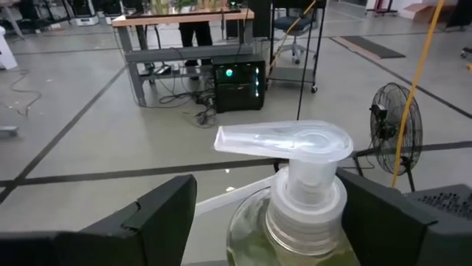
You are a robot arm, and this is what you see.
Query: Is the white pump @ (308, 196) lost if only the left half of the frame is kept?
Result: Yes.
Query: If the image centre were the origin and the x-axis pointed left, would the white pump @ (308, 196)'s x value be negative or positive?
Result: Negative.
